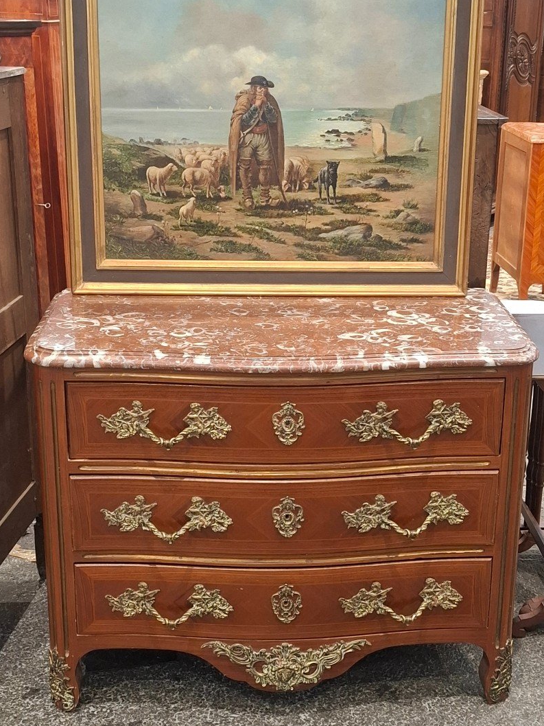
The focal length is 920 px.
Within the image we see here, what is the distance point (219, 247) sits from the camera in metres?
2.53

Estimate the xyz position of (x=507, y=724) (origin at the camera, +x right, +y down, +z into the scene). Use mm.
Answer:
(613, 939, 2387)

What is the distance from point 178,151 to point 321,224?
0.43 m

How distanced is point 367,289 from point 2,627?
4.90 feet

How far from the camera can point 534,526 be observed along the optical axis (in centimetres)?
293

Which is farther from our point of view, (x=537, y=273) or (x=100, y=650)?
(x=537, y=273)

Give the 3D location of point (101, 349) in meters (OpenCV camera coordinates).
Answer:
(-0.40, -0.03, 2.15)

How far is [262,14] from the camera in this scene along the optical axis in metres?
2.34

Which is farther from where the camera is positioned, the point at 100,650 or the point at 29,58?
the point at 29,58

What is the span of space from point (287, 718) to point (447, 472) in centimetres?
78

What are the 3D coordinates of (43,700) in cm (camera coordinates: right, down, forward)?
(-61, 90, 246)

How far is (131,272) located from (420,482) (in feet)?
3.17

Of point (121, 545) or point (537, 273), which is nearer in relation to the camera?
point (121, 545)

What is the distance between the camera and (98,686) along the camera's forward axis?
2.52 metres

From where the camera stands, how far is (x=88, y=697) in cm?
248

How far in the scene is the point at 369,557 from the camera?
2.31 m

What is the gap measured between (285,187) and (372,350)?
0.59 meters

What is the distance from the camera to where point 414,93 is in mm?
2421

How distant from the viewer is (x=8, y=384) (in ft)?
8.63

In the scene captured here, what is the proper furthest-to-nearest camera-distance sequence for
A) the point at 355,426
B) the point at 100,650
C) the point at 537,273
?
the point at 537,273
the point at 100,650
the point at 355,426

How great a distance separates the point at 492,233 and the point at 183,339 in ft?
18.4

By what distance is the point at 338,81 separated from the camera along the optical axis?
94.5 inches

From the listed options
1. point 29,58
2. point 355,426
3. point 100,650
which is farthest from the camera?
point 29,58
